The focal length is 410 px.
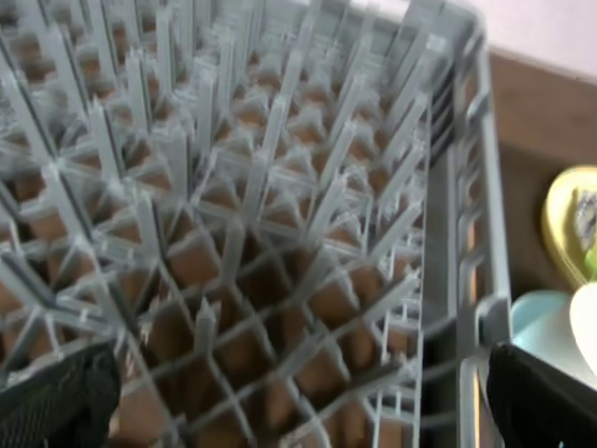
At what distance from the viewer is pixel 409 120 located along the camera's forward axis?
0.34m

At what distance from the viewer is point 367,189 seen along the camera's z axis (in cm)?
36.6

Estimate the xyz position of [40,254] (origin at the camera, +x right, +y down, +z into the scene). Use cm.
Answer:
(-17.9, 2.1, 27.8)

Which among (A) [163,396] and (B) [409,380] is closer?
(A) [163,396]

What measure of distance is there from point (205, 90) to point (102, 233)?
5.28 inches

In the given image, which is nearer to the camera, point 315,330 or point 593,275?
point 315,330

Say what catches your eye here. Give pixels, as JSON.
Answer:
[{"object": "rack", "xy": [248, 224]}]

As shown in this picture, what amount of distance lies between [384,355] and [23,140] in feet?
1.10

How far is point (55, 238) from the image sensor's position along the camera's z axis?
0.29 meters

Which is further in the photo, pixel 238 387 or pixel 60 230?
pixel 60 230

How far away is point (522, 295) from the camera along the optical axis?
360 mm

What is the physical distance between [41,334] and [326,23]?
0.40 metres

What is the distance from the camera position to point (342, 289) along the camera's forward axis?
0.32 m

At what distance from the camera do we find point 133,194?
1.038 feet

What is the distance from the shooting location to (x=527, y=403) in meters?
0.08

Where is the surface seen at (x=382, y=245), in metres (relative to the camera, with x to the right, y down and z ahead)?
(0.065, 0.017, 0.315)

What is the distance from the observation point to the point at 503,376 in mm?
87

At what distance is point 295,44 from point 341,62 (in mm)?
56
